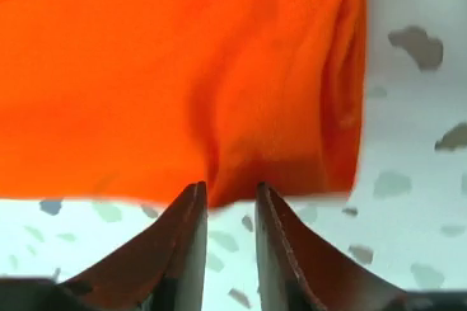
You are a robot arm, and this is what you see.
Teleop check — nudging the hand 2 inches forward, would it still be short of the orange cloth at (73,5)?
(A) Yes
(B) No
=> (A)
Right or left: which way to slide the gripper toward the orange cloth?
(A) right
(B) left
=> (B)
